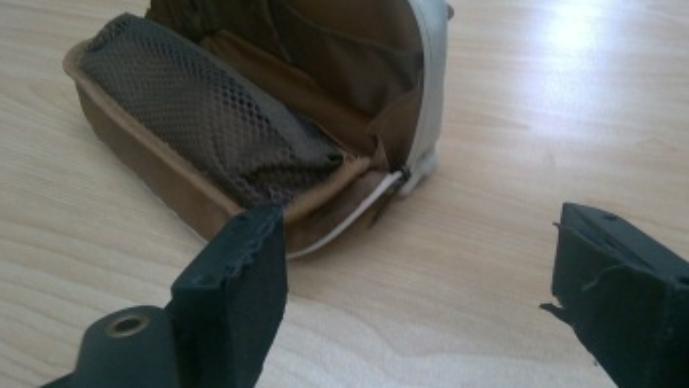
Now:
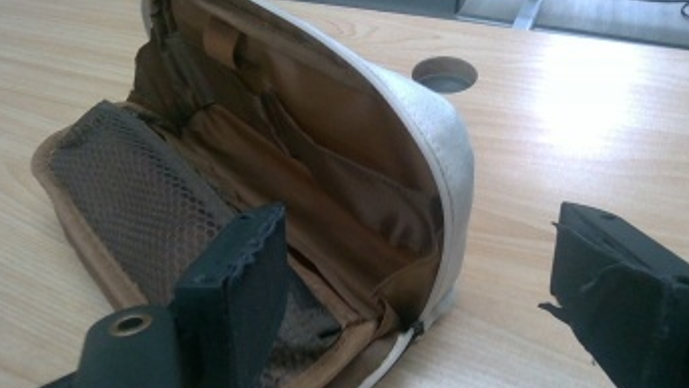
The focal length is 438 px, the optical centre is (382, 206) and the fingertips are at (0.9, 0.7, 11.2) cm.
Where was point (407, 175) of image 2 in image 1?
[393, 37]
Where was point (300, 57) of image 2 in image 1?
out of view
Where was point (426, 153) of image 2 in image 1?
[410, 0]
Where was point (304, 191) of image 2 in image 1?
[304, 95]
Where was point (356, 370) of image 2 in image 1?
[354, 193]
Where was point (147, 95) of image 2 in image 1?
[161, 15]
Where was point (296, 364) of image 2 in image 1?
[305, 182]
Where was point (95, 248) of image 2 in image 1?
[127, 120]
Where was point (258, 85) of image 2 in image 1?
out of view
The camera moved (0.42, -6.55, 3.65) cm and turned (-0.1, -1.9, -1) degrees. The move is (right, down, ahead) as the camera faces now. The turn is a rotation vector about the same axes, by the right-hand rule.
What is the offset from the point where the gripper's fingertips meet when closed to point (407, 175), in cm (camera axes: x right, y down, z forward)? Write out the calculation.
Match in image 1: (393, 37)
Lens distortion: small
Corrected for the turn = (393, 37) rotated by (0.1, 1.9, 1) degrees = (411, 36)
Disparity in y = 36 - 175 = -139 px
Pixels from centre = 36 - 206 = -170 px
Depth = (focal length × move down - pixels from centre × move ahead) / disparity = (438 × (-6.55) - (-170) × 3.65) / (-139) = (-2868.9 - (-620.5)) / (-139) = -2248.4 / (-139) = 16.2 cm
Right of the camera = (x - centre x) × depth / focal length = (407 - 382) × 16.2 / 438 = 0.9 cm
Down from the camera = (y - centre y) × depth / focal length = (175 - 206) × 16.2 / 438 = -1.1 cm
From the fingertips = (right, down, depth) - fingertips = (0.9, -1.1, 16.2) - (0.9, 0.7, 11.2) = (0.0, -1.8, 5.0) cm
Between the fingers? no
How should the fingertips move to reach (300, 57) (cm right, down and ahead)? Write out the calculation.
Match in image 1: out of view, so can't triangulate
Depth ≈ 17.1 cm
Right of the camera = (x - centre x) × depth / focal length = (300 - 382) × 17.1 / 438 = -3.2 cm
Down from the camera = (y - centre y) × depth / focal length = (57 - 206) × 17.1 / 438 = -5.8 cm
From the fingertips = (right, down, depth) - fingertips = (-3.2, -5.8, 17.1) - (0.9, 0.7, 11.2) = (-4.1, -6.5, 5.9) cm
Between the fingers? no
